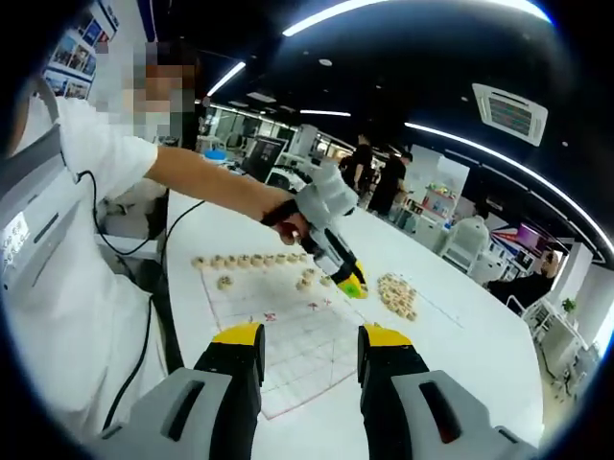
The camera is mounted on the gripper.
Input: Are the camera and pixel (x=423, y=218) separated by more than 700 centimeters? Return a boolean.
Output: False
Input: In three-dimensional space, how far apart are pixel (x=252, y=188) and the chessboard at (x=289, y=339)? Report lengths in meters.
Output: ~0.232 meters
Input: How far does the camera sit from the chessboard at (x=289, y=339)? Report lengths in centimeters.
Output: ~26.0 centimeters
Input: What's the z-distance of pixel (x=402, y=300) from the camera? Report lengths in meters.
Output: ~0.433 meters
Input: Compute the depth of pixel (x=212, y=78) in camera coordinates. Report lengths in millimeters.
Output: ~3379 millimeters
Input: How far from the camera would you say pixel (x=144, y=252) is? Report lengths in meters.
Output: ~0.382 meters
